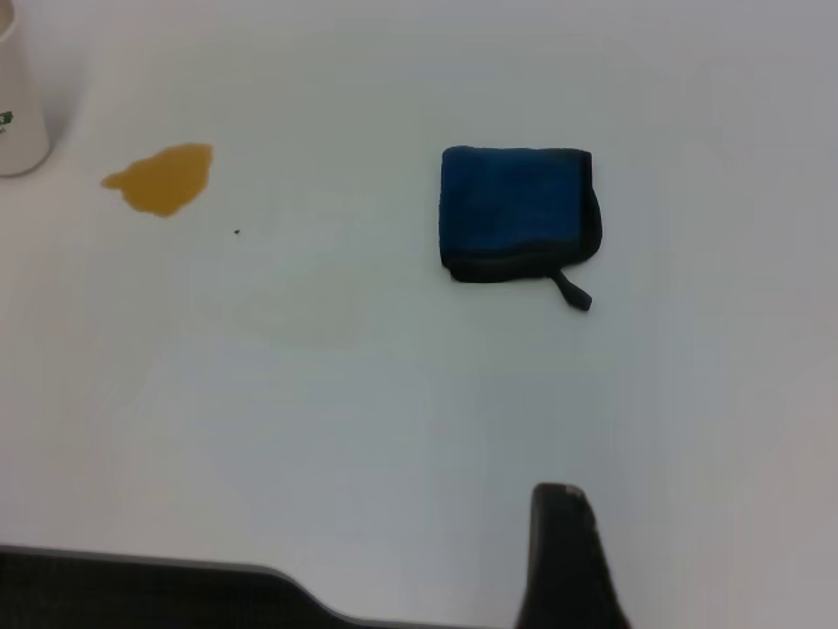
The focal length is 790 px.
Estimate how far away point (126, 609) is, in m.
0.458
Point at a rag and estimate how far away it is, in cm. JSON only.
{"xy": [517, 209], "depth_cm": 57.7}
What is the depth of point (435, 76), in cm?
67.4
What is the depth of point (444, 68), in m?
0.679
